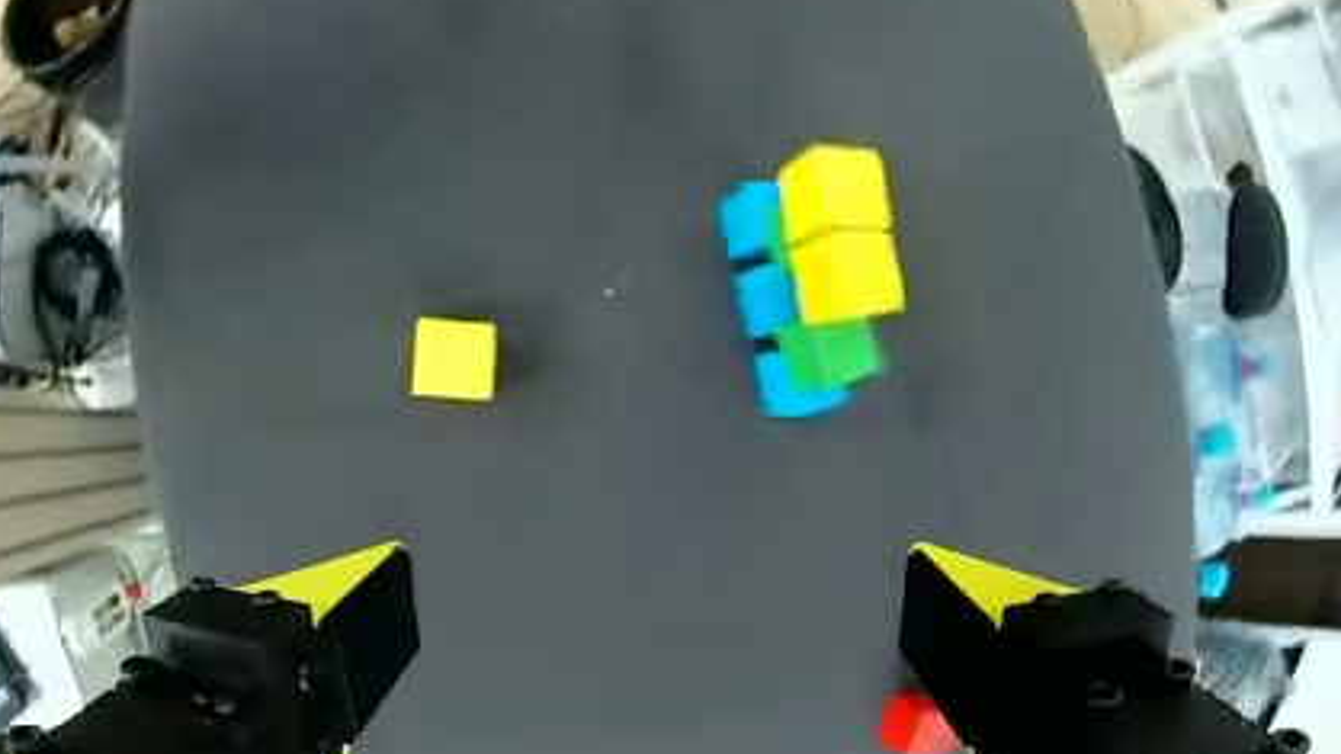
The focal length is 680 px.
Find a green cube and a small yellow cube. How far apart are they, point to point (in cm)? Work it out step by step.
Green cube: pixel (826, 354), depth ≈ 27.0 cm
Small yellow cube: pixel (845, 274), depth ≈ 24.4 cm
Gap across the image ≈ 3.1 cm
Depth gap = 27.0 − 24.4 = 2.6 cm
Total distance = √(gap across the image² + depth gap²) = √(3.1² + 2.6²) = 4.0 cm
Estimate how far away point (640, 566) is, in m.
0.292
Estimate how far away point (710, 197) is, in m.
0.330
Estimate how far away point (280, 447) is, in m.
0.247
